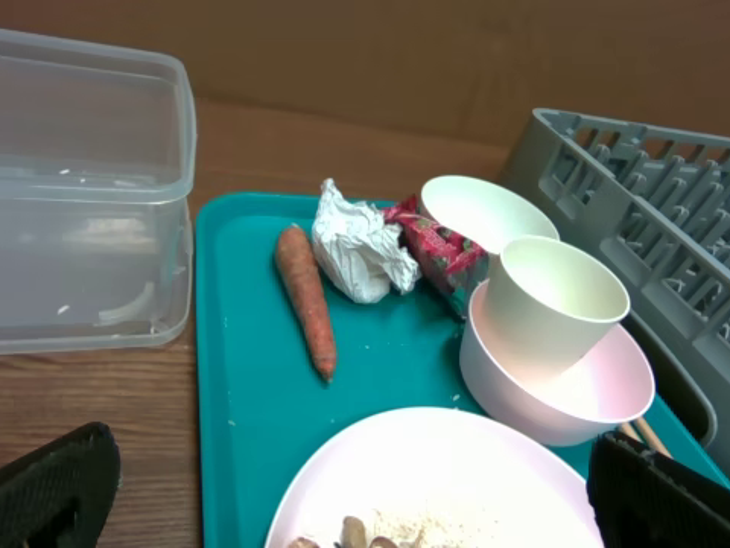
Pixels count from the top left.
Query: Suppose a check flags an error unless the orange carrot sits left of the gripper from the camera's view. Would the check pass?
Result: yes
Query: To hold on to the part of the pink bowl at (619, 395) with a single half-width crop, which side should I cut away, left or right?
Result: left
Query: For the orange carrot to switch to the other side of the gripper, must it move right or left in the camera's view?
Result: right
